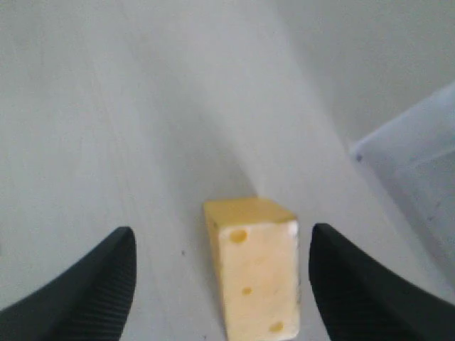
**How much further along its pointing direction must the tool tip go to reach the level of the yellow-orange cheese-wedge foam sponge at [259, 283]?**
About 0.5 inches

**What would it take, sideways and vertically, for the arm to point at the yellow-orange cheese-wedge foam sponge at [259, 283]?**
Right 0.6 inches, down 1.0 inches

